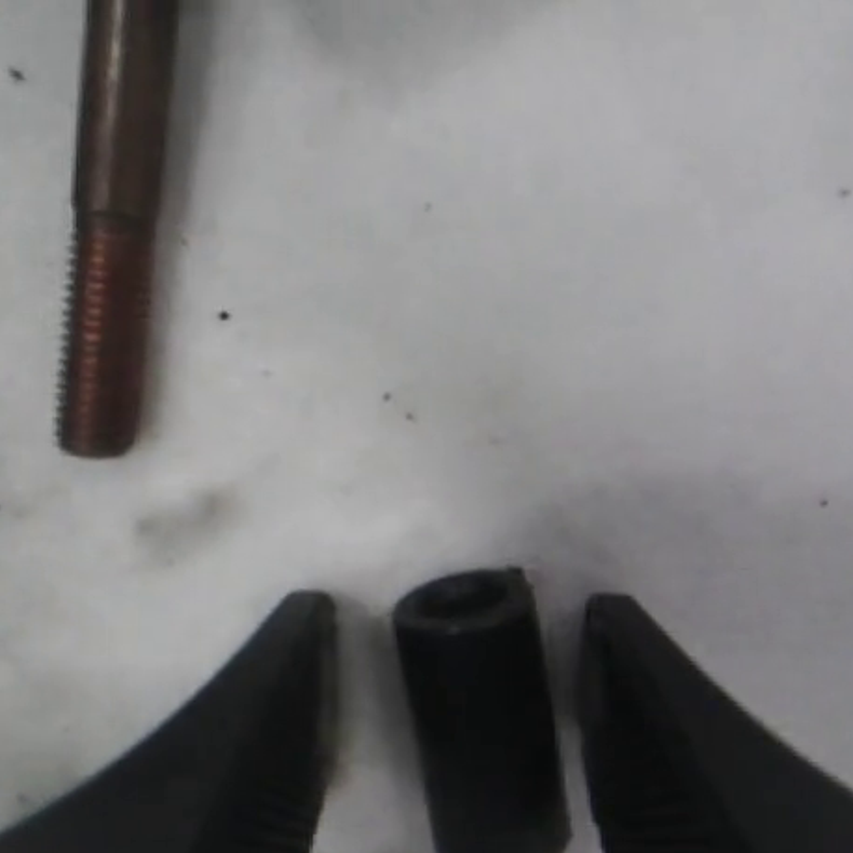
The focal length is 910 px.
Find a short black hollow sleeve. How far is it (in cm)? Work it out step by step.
Pixel: (481, 727)
Opposite edges: (417, 739), (553, 715)
Apparent size = √((553 - 417)² + (739 - 715)²) = 138 px
Physical size ≈ 1.7 cm
Distance from the camera = focal length · physical size / apparent size = 910 · 1.7 / 138 = 11.2 cm
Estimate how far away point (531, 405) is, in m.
0.12
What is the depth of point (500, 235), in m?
0.12
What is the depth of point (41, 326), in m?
0.12
